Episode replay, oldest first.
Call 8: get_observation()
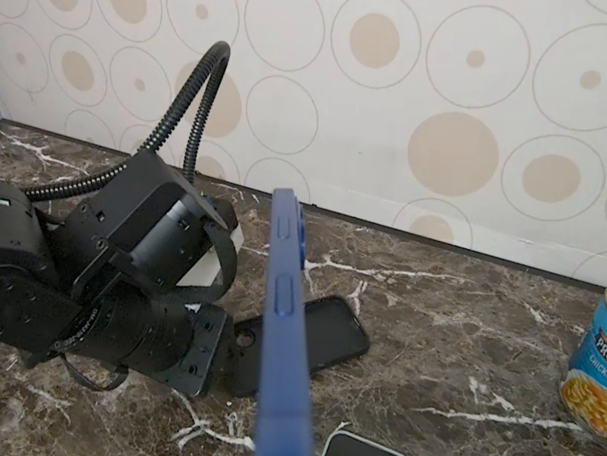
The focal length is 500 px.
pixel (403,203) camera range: 26.0 in.
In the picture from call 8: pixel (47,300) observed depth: 9.8 in.
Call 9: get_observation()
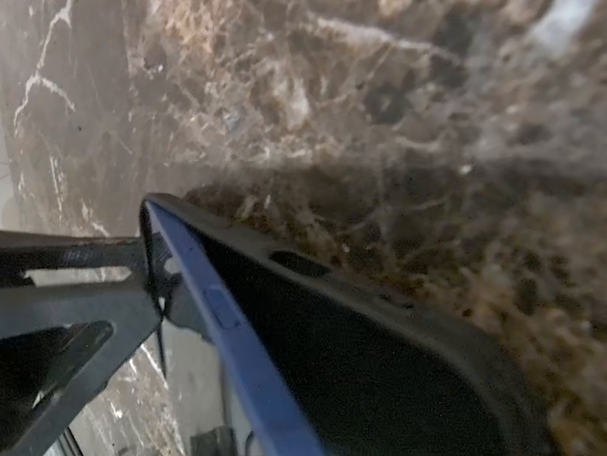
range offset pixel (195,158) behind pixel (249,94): 1.2 in.
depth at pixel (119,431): 12.5 in.
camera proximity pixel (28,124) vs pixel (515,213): Pixel (515,213).
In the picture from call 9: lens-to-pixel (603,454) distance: 3.0 in.
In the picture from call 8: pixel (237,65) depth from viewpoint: 25.3 in.
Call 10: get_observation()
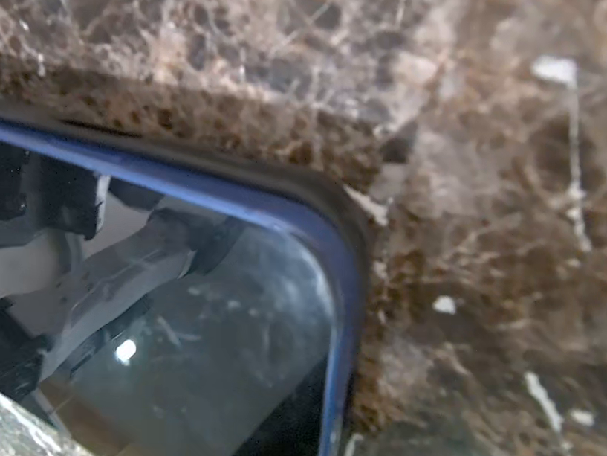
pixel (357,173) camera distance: 3.2 in.
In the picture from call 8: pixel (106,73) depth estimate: 28.4 in.
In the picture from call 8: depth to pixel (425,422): 17.6 in.
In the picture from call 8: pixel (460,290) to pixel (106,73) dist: 22.2 in.
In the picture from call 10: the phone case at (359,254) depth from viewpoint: 3.1 in.
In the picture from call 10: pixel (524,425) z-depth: 3.3 in.
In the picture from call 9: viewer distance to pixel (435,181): 3.6 in.
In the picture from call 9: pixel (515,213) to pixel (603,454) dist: 1.4 in.
